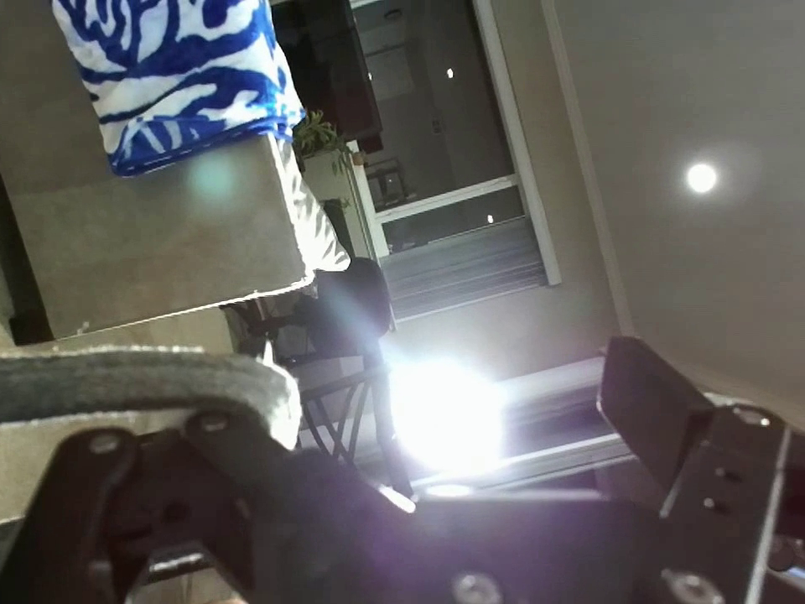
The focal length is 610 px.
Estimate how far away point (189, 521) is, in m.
0.115
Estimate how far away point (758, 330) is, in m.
2.612
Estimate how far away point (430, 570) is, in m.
0.072
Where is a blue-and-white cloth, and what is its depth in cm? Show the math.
Location: (184, 68)
Edges: (87, 88), (278, 44)
Size in pixels = √((278 - 87)² + (88 - 44)²) = 196 px
True size ≈ 41.0 cm
Depth = focal length · true size / size in pixels = 610 · 41.0 / 196 = 127.6 cm
